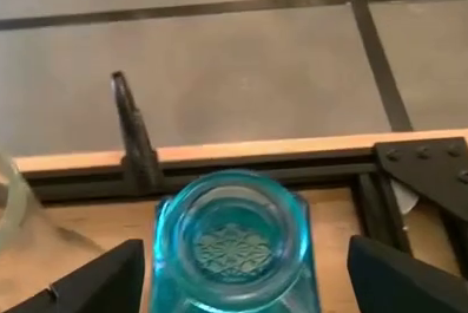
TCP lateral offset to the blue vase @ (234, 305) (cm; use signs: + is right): -0.5
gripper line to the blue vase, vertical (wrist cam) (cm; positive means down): +0.9
